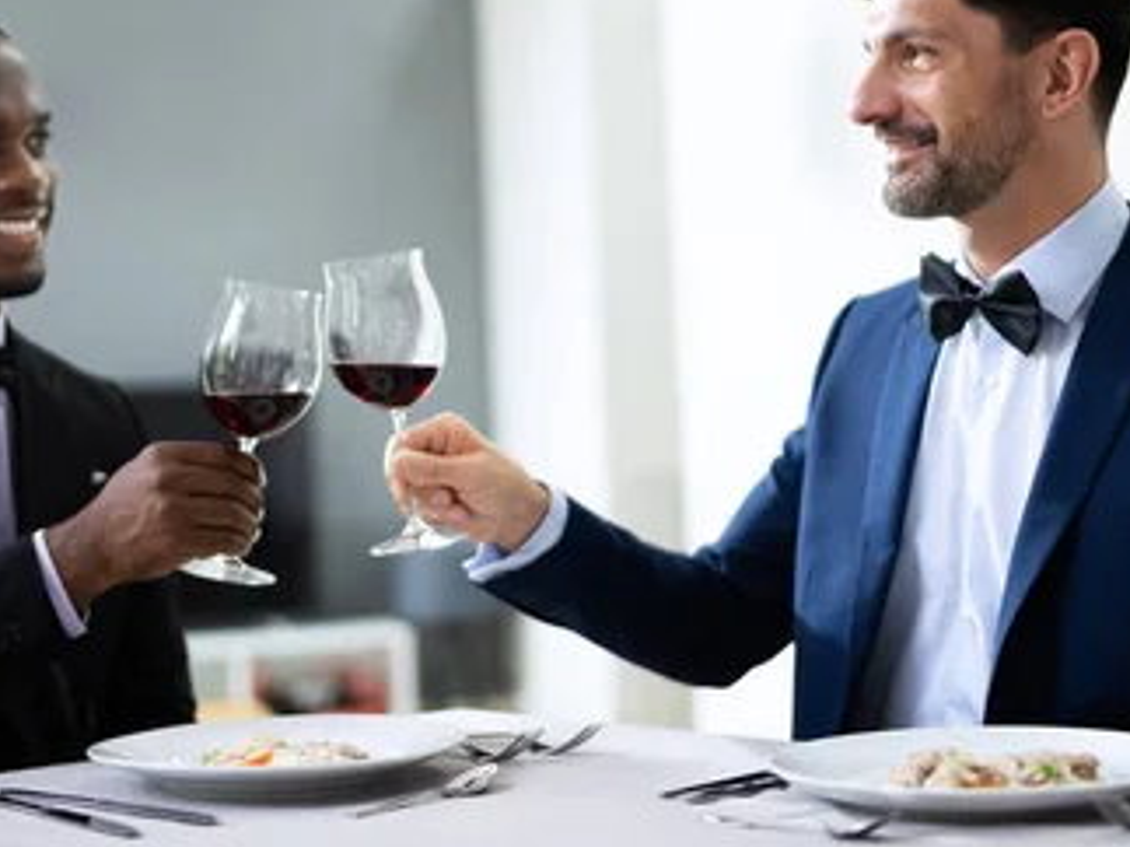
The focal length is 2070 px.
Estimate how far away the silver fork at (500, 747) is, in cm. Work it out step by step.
Edge pixels: (461, 750), (539, 743)
Actual size ≈ 6.1 cm
Size in pixels = √((539 - 461)² + (750 - 743)²) = 78 px
Distance = focal length × actual size / size in pixels = 2070 × 6.1 / 78 = 161.9 cm
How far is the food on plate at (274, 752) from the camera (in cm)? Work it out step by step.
Edge pixels: (205, 754), (368, 753)
Actual size ≈ 12.0 cm
Size in pixels = √((368 - 205)² + (754 - 753)²) = 163 px
Distance = focal length × actual size / size in pixels = 2070 × 12.0 / 163 = 152.4 cm
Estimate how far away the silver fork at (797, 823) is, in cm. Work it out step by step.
Edge pixels: (708, 811), (880, 832)
Actual size ≈ 10.4 cm
Size in pixels = √((880 - 708)² + (832 - 811)²) = 173 px
Distance = focal length × actual size / size in pixels = 2070 × 10.4 / 173 = 124.4 cm
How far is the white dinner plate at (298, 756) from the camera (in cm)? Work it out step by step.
Edge pixels: (94, 764), (463, 735)
Actual size ≈ 27.6 cm
Size in pixels = √((463 - 94)² + (764 - 735)²) = 370 px
Distance = focal length × actual size / size in pixels = 2070 × 27.6 / 370 = 154.4 cm
